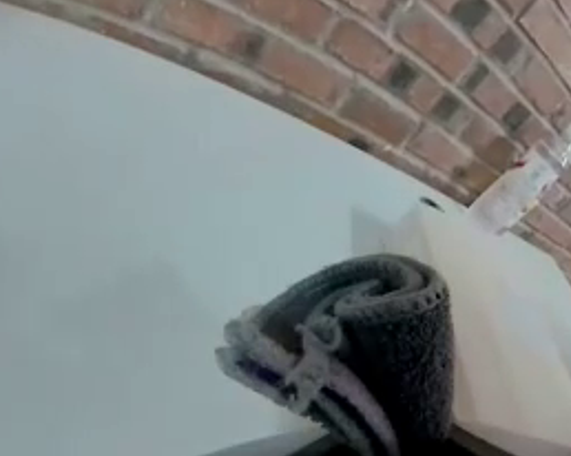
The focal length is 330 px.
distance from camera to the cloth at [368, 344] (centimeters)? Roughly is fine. around 7 cm
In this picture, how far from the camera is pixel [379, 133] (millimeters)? around 457 mm
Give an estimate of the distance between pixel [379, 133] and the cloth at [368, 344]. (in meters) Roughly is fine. around 0.43 m
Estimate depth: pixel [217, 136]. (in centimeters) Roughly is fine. around 33 cm
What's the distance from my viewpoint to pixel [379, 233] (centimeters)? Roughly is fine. around 34 cm
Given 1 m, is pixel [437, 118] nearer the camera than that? yes
